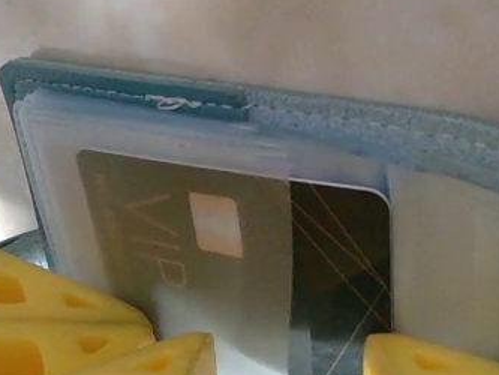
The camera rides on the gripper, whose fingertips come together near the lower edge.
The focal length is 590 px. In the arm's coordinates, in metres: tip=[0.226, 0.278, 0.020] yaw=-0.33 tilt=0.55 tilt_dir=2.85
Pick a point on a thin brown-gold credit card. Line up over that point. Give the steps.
Thin brown-gold credit card: pixel (188, 221)
Where the gripper would land: (308, 344)
Offset right in the image ≈ -0.023 m
Offset up in the image ≈ 0.017 m
Image right, in the arm's axes = (cos(yaw), sin(yaw)) = (cos(-0.33), sin(-0.33)) = (0.946, -0.324)
Image up, in the arm's axes = (-sin(yaw), cos(yaw)) = (0.324, 0.946)
Move = offset right * image right + offset up * image up = -0.023 * (0.946, -0.324) + 0.017 * (0.324, 0.946) = (-0.016, 0.024) m
New position = tip + move = (0.226, 0.278) + (-0.016, 0.024) = (0.210, 0.302) m
Distance to move = sqrt((-0.016)^2 + 0.024^2) = 0.029 m
Lined up before the move (within 0.02 m)? 0.029 >= 0.02, so no
